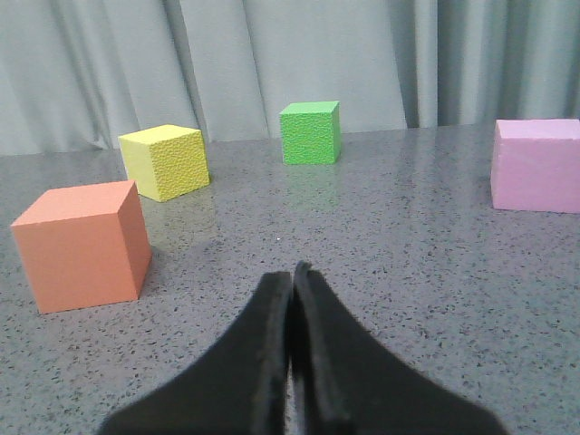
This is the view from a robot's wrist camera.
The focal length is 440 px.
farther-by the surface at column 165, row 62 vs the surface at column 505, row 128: 24.5 centimetres
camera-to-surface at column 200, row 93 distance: 61.5 centimetres
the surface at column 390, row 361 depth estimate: 7.4 centimetres
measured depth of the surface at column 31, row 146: 66.5 centimetres
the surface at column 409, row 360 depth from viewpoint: 22.2 centimetres
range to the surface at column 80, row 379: 22.5 centimetres
